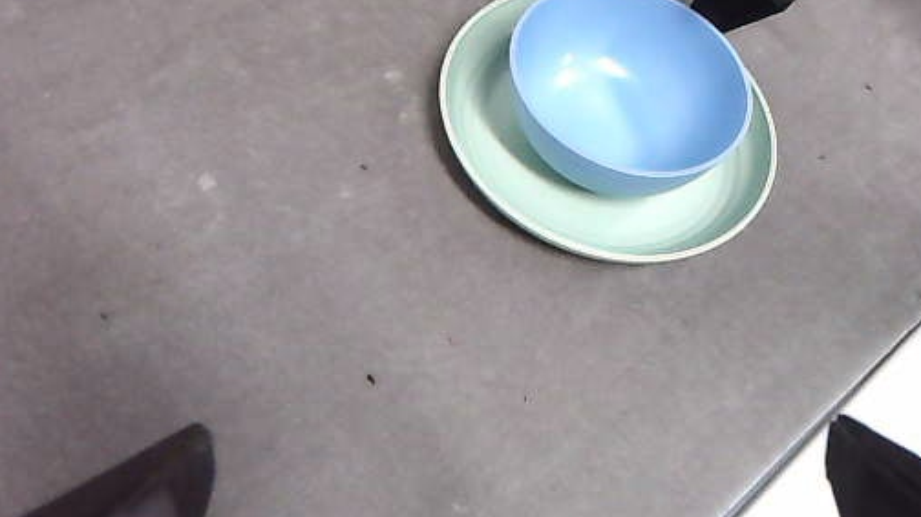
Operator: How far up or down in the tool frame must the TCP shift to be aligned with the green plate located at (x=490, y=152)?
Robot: 1.7 inches down
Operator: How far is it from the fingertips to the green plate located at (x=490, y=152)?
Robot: 13.9 inches
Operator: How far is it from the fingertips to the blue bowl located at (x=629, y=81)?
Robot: 16.6 inches
